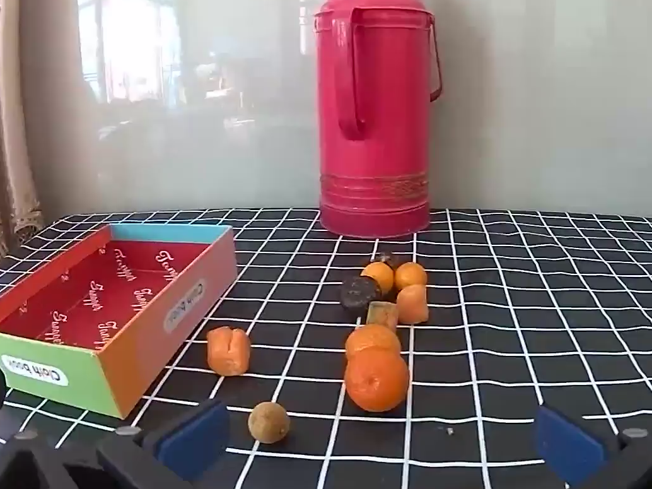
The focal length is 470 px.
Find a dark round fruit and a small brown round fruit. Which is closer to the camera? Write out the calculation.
Dark round fruit: at (361, 290), depth ≈ 40.0 cm
Small brown round fruit: at (267, 421), depth ≈ 25.7 cm
Compare the depths: 25.7 < 40.0
Answer: small brown round fruit
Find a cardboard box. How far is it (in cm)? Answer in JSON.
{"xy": [84, 333], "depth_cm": 36.3}
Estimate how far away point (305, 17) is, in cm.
58.2
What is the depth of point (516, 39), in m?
0.579
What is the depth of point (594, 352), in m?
0.351
